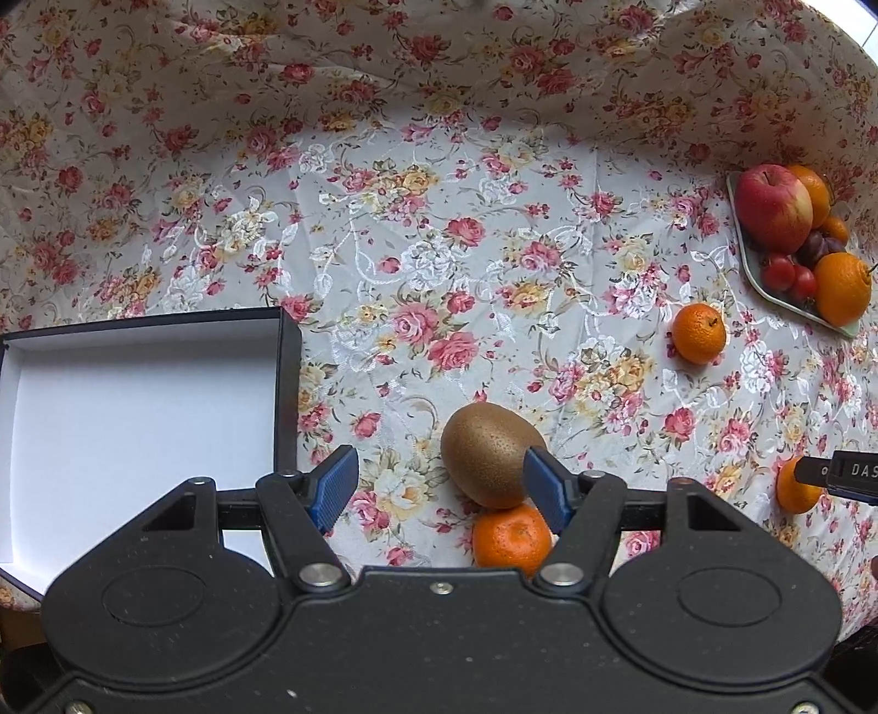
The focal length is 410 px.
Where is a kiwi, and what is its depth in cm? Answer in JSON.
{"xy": [486, 440], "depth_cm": 19.3}
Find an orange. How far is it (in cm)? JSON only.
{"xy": [696, 330], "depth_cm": 23.2}
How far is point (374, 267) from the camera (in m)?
0.27
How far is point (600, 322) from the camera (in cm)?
26.1
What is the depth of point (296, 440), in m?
0.23
